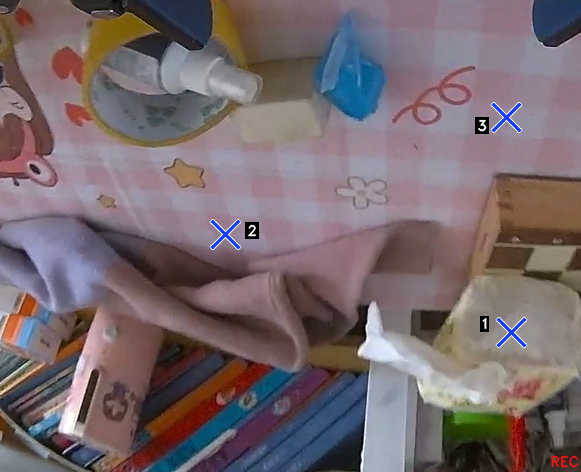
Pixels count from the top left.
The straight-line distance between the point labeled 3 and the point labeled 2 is 26.4cm.
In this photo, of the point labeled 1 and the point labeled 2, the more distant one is the point labeled 2.
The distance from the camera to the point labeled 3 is 28.6cm.
